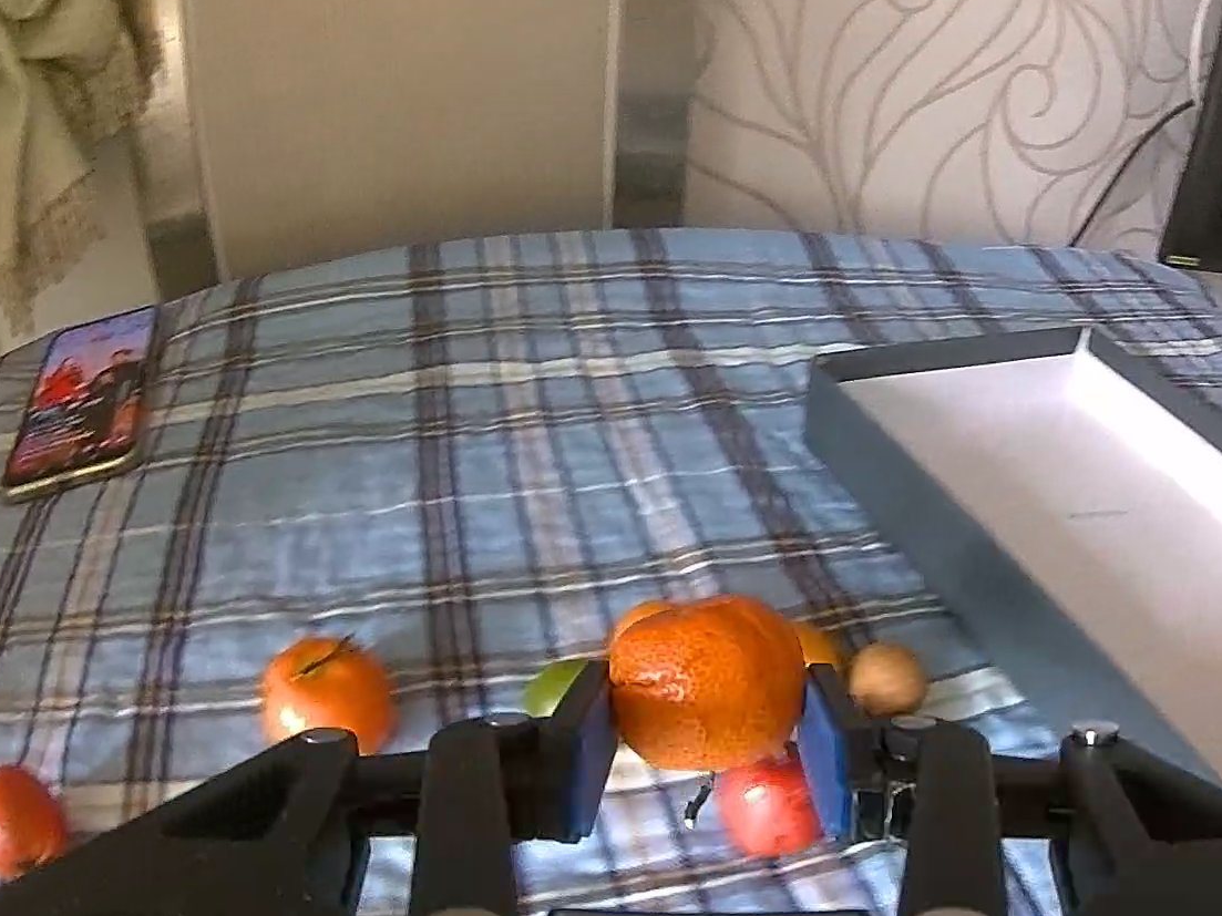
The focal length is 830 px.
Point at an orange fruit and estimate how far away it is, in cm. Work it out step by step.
Pixel: (709, 677)
Edge pixels: (691, 604), (725, 769)
Apparent span = sqrt((725 - 691)^2 + (769 - 604)^2) = 168 px
True span: about 2.9 cm
Depth = focal length * true span / apparent span = 830 * 2.9 / 168 = 14.3 cm
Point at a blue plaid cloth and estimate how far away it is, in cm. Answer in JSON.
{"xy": [463, 452], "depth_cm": 33.7}
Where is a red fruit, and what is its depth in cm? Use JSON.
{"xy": [764, 802], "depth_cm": 20.0}
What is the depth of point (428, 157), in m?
0.50
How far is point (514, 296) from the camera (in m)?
0.43
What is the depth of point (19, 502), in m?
0.28
